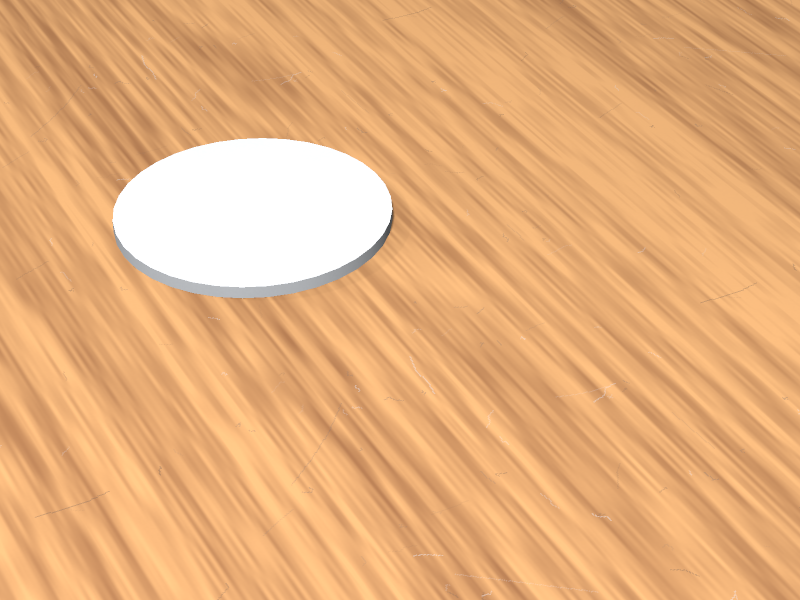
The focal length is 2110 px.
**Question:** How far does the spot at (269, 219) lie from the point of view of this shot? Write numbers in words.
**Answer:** sixty-seven centimetres

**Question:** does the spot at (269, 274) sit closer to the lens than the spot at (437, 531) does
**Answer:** no

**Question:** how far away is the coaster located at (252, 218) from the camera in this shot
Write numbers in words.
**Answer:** sixty-seven centimetres

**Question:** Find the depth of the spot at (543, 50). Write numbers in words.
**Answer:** seventy-seven centimetres

